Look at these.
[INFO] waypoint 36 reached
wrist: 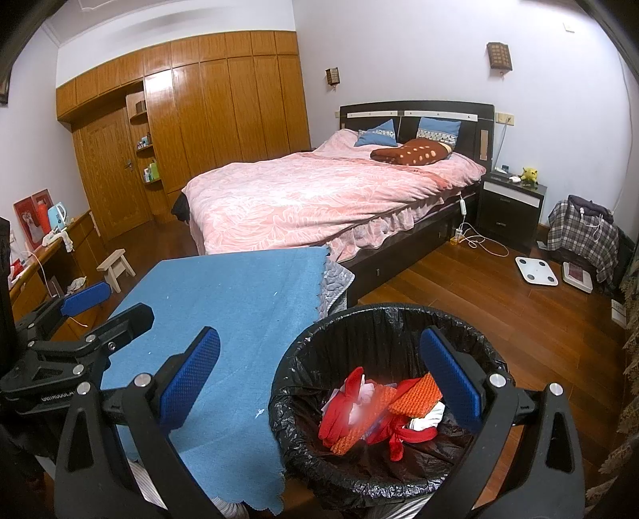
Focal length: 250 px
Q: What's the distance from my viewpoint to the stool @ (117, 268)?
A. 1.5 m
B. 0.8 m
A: A
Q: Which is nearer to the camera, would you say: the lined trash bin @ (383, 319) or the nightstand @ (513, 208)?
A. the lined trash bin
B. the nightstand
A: A
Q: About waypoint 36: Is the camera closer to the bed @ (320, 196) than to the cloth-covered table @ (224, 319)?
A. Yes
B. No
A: B
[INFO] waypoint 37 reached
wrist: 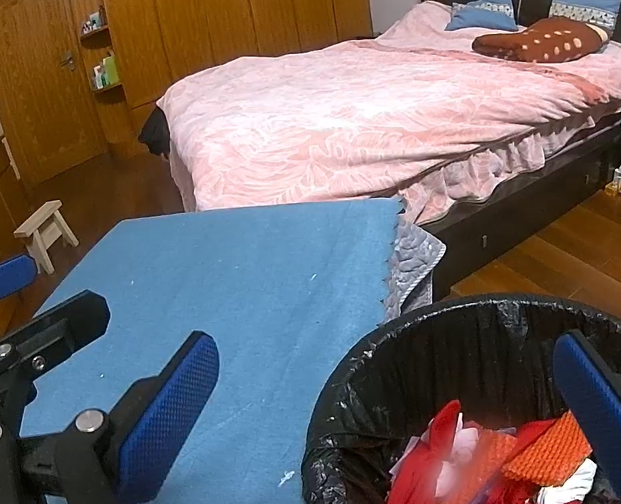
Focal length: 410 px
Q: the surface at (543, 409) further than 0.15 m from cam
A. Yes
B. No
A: A
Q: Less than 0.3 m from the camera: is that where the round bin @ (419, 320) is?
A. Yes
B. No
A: B
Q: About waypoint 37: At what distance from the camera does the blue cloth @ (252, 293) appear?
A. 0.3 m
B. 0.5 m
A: B
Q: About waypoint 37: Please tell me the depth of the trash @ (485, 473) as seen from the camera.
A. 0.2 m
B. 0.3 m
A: B
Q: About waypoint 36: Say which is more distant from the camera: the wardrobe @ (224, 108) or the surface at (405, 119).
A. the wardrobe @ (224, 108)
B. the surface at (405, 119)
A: A
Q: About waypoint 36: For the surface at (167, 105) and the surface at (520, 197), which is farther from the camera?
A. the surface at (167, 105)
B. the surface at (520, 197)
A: A
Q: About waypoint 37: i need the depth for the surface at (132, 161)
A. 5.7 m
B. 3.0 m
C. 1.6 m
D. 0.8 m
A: B
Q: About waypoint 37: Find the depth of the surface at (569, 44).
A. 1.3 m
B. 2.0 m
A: A
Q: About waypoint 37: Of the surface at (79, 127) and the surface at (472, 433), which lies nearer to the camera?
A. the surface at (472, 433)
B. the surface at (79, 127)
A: A
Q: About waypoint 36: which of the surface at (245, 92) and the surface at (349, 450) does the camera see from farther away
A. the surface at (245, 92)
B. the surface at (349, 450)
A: A
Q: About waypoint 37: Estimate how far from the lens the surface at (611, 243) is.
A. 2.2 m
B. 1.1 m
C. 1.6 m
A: B
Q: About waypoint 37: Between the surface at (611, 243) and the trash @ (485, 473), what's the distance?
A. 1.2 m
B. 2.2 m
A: A
